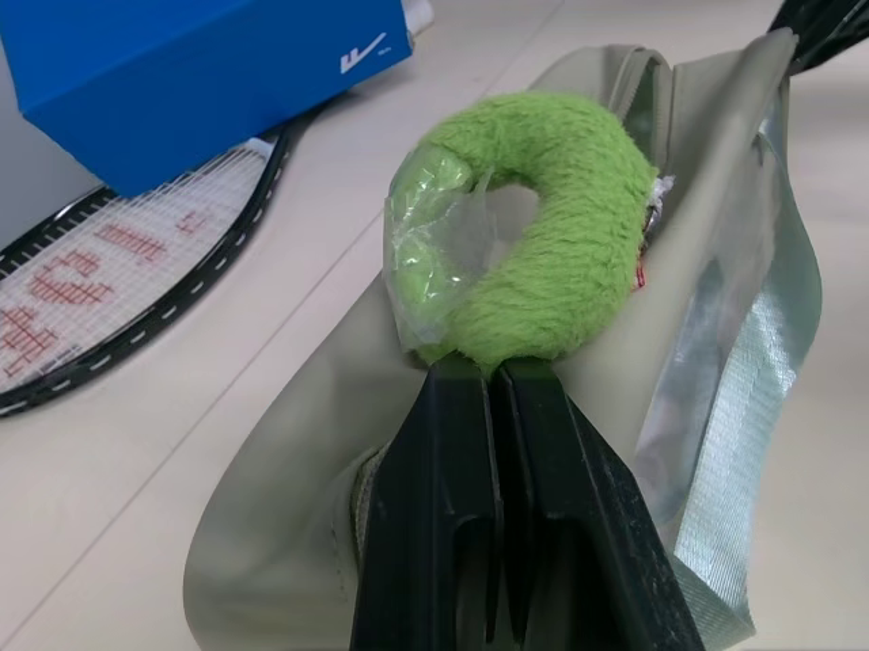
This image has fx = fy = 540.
Taking depth into account, the racket at (103, 274) and the green plush keychain at (562, 284) are 0.467 meters apart.
Of the green plush keychain and the racket, nearest the camera position is the green plush keychain.
Width-wise, the green plush keychain comes in at 0.050 meters.
